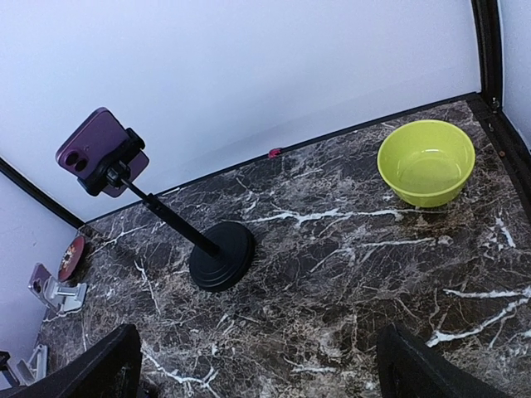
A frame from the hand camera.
- Toward which side of the frame must the phone stand at (221,254) be moved to get to the green bowl at (426,157)? Say left or right.
= right
- Looking at this image, is the purple phone at (100,134) placed to the right or the left of the phone stand at (221,254)?
= left
- Is the purple phone at (100,134) a place that the phone stand at (221,254) reaches by moving closer to the camera or farther from the camera?
= closer
